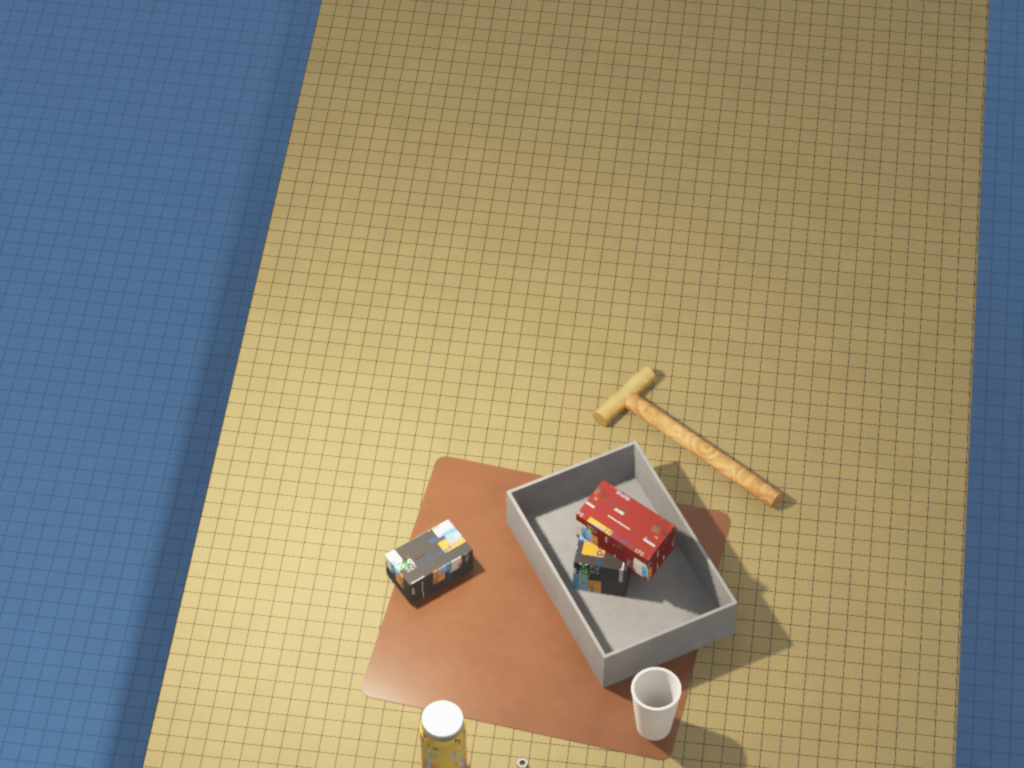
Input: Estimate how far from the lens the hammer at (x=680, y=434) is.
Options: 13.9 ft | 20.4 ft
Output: 13.9 ft
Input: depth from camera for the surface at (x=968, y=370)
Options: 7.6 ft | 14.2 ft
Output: 14.2 ft
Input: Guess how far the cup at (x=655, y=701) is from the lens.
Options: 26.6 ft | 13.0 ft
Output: 13.0 ft
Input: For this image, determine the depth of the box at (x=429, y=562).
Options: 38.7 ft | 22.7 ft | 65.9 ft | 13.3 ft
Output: 13.3 ft
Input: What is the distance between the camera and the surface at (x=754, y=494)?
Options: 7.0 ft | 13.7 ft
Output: 13.7 ft
